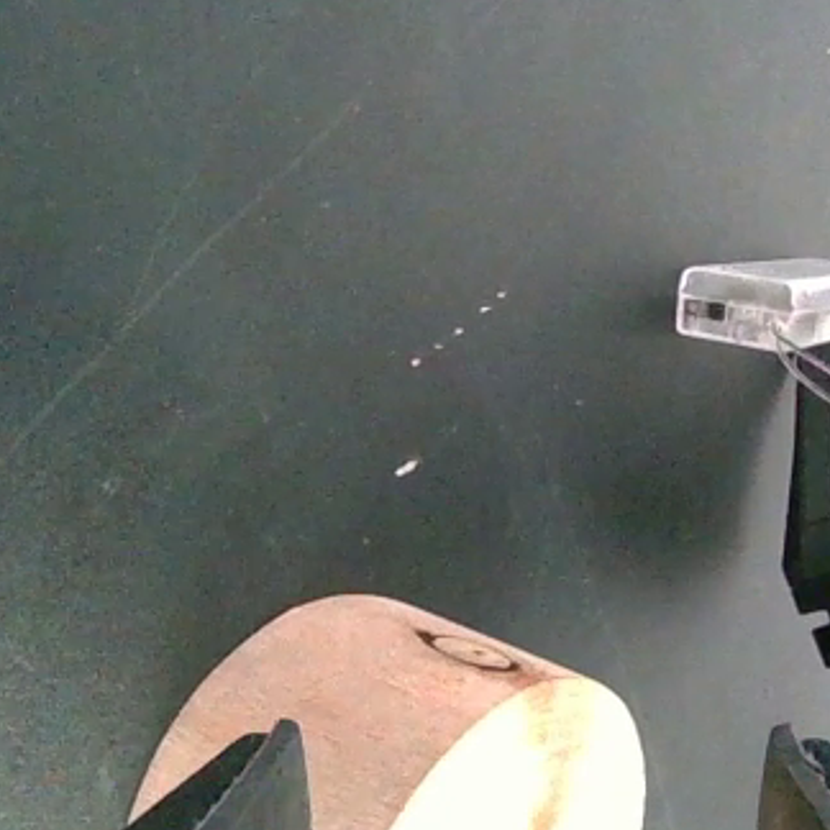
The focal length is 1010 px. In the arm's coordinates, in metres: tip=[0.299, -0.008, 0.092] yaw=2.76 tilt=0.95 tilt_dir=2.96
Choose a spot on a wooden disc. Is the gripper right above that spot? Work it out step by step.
Wooden disc: pixel (472, 767)
Spot straight below the gripper: (68, 571)
Offset right in the picture ≈ 0.031 m
Offset up in the picture ≈ -0.029 m
Picture right, in the arm's axes = (cos(yaw), sin(yaw)) = (cos(2.76), sin(2.76)) = (-0.928, 0.372)
Picture up, in the arm's axes = (-sin(yaw), cos(yaw)) = (-0.372, -0.928)
Move = offset right * picture right + offset up * picture up = 0.031 * (-0.928, 0.372) + (-0.029) * (-0.372, -0.928) = (-0.018, 0.038) m
Goal = tip + move = (0.299, -0.008) + (-0.018, 0.038) = (0.281, 0.030) m
Length of the move = sqrt((-0.018)^2 + 0.038^2) = 0.042 m
Lined up (within 0.02 m)? 0.042 >= 0.02, so no
